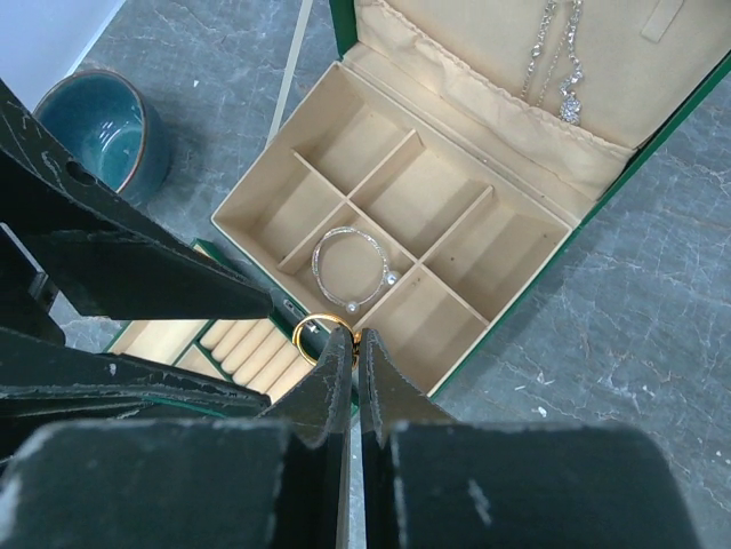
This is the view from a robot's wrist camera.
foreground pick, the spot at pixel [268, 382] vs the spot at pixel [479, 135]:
the spot at pixel [479, 135]
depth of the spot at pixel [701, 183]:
331 millimeters
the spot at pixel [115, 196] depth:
151 millimeters
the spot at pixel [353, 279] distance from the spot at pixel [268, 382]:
114 millimeters
